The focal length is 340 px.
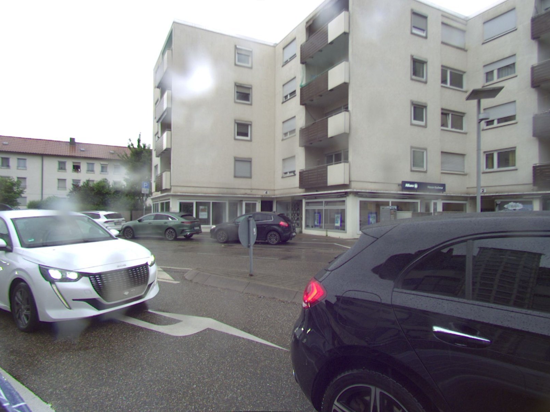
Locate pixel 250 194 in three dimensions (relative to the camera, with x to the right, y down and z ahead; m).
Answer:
(-1.90, -0.86, 26.10)

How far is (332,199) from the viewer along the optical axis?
804 inches

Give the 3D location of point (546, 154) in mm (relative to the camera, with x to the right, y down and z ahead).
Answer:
(15617, -2871, 20296)

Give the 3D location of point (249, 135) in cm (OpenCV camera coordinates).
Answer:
(-237, -623, 3109)

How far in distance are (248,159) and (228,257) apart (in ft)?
51.5

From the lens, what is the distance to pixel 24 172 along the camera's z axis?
47.4m

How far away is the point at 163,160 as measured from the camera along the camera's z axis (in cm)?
2760

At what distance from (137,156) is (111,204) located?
19.3 ft

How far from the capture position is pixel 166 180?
23.3 m

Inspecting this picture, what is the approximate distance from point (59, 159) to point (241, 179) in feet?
125

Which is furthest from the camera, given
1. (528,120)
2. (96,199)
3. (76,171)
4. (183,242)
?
(76,171)

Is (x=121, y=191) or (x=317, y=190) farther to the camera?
(x=121, y=191)

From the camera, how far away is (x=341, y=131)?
19145 mm

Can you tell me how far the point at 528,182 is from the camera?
67.2 ft

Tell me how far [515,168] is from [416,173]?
5790 mm

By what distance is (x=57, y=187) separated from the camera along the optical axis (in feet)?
162

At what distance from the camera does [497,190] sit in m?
22.0

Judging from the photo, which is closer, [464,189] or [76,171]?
[464,189]

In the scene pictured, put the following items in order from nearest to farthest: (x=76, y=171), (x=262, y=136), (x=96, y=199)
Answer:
(x=262, y=136), (x=96, y=199), (x=76, y=171)

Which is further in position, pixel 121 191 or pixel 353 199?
pixel 121 191

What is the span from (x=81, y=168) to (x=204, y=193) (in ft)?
120

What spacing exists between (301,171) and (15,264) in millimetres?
20120

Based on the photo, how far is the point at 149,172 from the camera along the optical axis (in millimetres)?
37131
